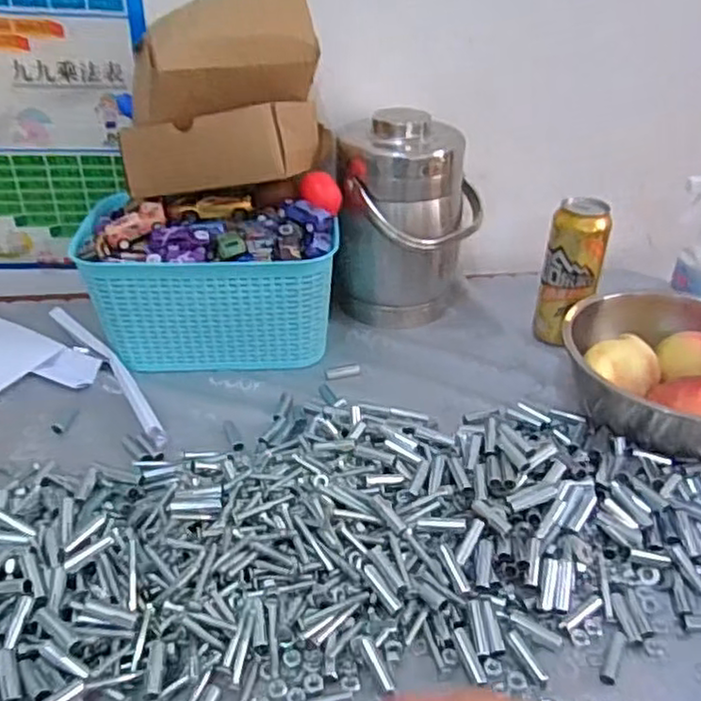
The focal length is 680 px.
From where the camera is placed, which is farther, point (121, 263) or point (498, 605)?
point (121, 263)

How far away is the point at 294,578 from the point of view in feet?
1.66

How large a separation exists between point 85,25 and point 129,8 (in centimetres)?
5.3

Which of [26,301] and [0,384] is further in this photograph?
[26,301]

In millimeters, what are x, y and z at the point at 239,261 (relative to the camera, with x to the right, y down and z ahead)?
(-113, -89, 704)

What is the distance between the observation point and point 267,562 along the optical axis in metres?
0.51

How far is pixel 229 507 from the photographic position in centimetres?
54.2

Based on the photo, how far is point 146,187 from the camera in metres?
0.75

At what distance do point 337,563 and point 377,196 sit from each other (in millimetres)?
446

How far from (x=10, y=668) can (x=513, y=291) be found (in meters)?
0.73

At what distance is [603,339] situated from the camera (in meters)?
0.71

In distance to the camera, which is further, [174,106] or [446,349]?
[446,349]

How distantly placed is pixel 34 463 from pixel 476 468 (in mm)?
415

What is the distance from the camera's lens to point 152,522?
1.769 feet

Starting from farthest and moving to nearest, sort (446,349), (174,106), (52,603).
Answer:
(446,349), (174,106), (52,603)

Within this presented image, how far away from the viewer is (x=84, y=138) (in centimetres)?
84.1

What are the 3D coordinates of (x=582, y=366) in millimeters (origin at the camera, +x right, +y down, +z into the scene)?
(222, 17, 642)

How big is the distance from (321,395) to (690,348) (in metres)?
0.39

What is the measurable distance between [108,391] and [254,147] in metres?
0.30

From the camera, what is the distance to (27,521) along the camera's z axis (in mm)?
551

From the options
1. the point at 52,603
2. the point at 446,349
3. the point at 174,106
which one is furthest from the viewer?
the point at 446,349

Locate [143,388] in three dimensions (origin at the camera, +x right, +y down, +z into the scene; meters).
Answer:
(-0.224, 0.043, 0.742)

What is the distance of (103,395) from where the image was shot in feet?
2.40
